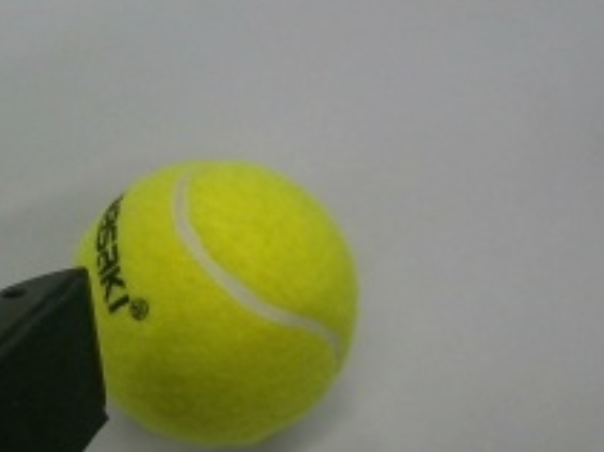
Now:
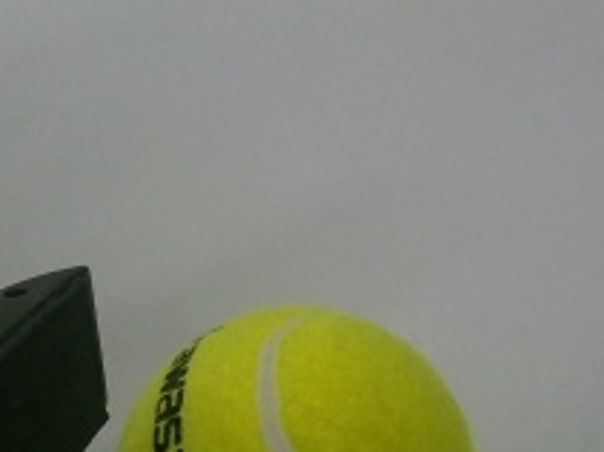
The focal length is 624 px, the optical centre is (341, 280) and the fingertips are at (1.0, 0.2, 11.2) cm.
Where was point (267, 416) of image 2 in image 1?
[179, 222]
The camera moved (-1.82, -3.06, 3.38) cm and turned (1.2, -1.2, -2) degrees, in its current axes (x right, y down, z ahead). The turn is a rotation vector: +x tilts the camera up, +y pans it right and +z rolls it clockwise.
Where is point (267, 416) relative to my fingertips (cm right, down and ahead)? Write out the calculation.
Same point in image 1: (179, 222)
Lens distortion: small
Without the rotation = (179, 222) rotated by (-1.2, 1.2, 2) degrees = (195, 230)
Disparity in y = 230 - 416 = -186 px
Pixels from centre = 230 - 280 = -50 px
Depth = (focal length · move down - pixels from centre · move ahead) / disparity = (624 · (-3.06) - (-50) · 3.38) / (-186) = (-1909.44 - (-169)) / (-186) = -1740.44 / (-186) = 9.4 cm
Right of the camera = (x - centre x) · depth / focal length = (267 - 341) · 9.4 / 624 = -1.1 cm
Down from the camera = (y - centre y) · depth / focal length = (416 - 280) · 9.4 / 624 = 2.0 cm
From the fingertips = (right, down, depth) - fingertips = (-1.1, 2.0, 9.4) - (1.0, 0.2, 11.2) = (-2.1, 1.8, -1.8) cm
Is that point where the fingertips would close? maybe
